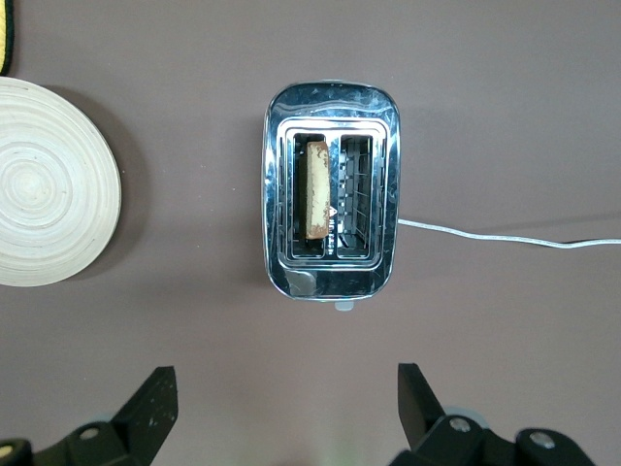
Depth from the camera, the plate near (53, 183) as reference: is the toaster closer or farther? Closer
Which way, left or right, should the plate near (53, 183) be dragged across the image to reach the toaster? Right
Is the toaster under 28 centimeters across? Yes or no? Yes
